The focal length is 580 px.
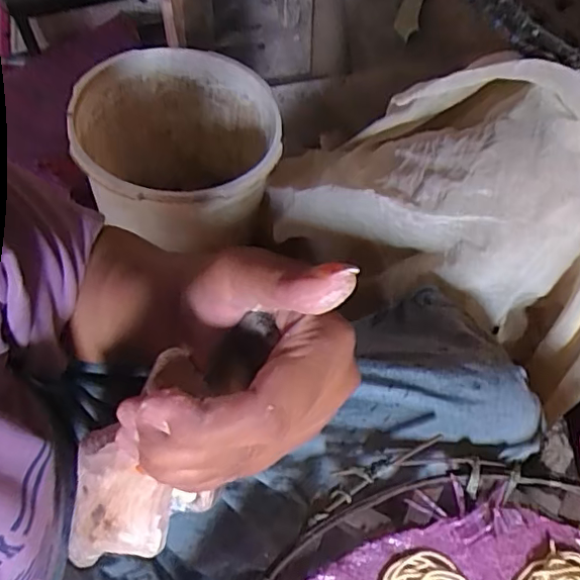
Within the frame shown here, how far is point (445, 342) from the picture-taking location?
1.533 feet

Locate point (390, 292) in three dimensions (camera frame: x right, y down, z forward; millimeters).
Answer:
(107, 3, 618)

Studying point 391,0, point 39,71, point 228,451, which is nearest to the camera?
point 228,451

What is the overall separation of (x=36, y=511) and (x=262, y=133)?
0.561 metres

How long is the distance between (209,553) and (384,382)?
0.182m

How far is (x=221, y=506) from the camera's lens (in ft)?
1.410

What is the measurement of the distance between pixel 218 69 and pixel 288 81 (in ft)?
1.025

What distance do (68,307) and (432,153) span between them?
361mm

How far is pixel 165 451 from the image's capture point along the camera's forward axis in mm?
197

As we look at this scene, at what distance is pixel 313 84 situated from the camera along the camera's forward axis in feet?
3.183

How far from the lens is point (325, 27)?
110.4cm

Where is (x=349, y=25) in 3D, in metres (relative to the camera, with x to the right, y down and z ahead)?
(0.112, -0.501, 1.099)

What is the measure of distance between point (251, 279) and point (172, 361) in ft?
0.129

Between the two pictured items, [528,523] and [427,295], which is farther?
[427,295]

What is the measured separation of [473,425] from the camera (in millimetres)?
411

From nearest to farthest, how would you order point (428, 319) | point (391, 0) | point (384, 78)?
1. point (428, 319)
2. point (384, 78)
3. point (391, 0)

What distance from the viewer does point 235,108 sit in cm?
74.7

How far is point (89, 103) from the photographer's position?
0.665m

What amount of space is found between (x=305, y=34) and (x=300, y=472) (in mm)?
908

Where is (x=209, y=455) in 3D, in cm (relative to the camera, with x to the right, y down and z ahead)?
(-2.7, 5.7, 19.8)

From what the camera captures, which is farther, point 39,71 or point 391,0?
point 391,0

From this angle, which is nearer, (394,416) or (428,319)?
(394,416)

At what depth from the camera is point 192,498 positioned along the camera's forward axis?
0.338 m
